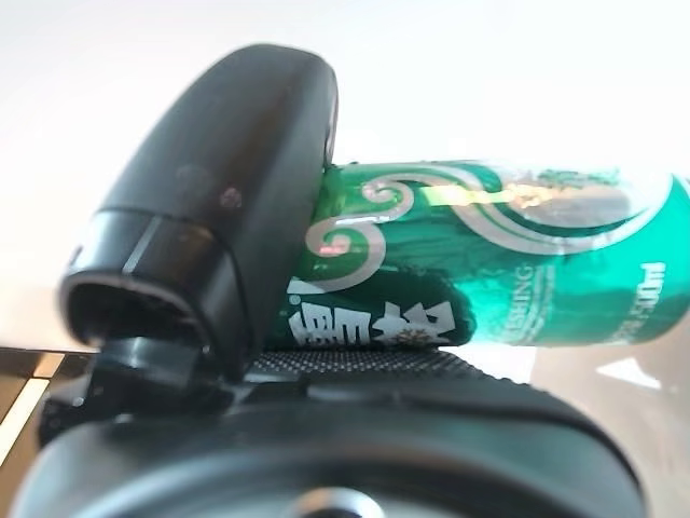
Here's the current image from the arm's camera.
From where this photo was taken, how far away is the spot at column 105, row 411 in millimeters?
52 millimetres
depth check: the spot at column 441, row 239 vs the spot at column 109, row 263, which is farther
the spot at column 441, row 239
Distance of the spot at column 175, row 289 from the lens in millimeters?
48 millimetres
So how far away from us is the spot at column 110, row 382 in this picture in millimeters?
52 millimetres
